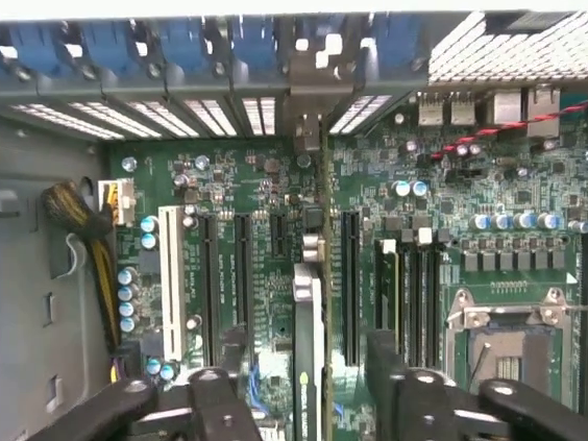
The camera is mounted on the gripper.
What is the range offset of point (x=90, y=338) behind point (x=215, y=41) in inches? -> 4 in
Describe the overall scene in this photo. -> The photo looks into an open metal computer case with green circuit boards carrying slots, connectors and many small components. A bundle of cables runs along the left side, and perforated metal covers line the top. Dark gripper fingers reach in from the bottom edge.
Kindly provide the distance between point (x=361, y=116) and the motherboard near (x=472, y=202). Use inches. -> 4 in
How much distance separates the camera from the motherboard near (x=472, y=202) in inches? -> 10 in
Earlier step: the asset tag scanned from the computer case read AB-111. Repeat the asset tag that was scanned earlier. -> The asset tag scanned earlier was AB-111.
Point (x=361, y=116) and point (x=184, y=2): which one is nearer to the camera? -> point (x=184, y=2)
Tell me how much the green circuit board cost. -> I can't tell the price of the circuit board from a photo.
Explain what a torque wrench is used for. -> A torque wrench is used to tighten a bolt or nut to a specific torque.
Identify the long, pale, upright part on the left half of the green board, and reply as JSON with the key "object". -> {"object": "white expansion slot"}
